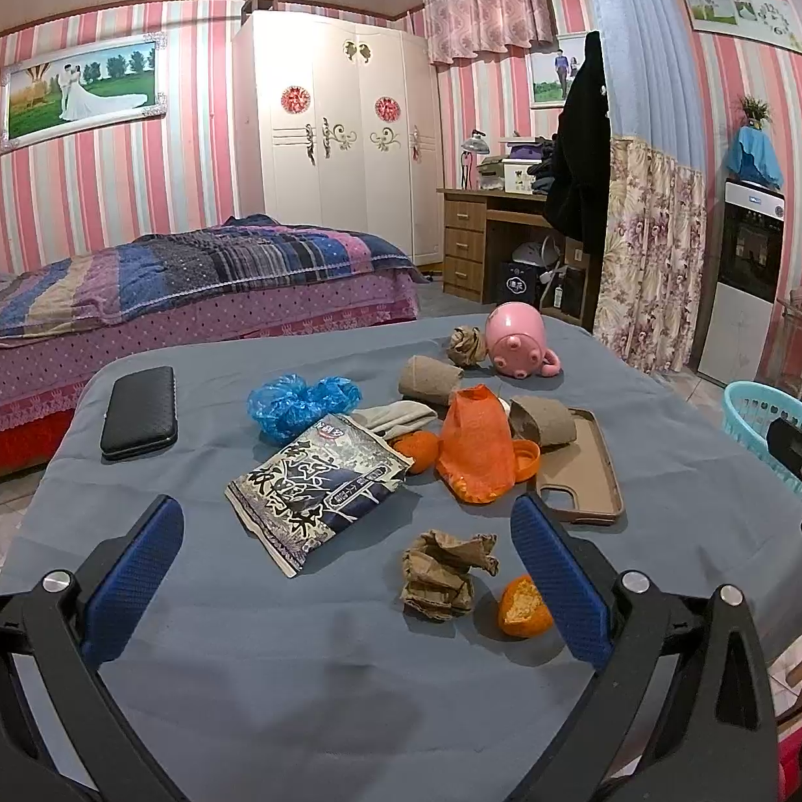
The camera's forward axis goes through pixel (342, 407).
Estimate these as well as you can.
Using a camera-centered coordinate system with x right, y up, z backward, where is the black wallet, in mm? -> (-202, -36, -361)
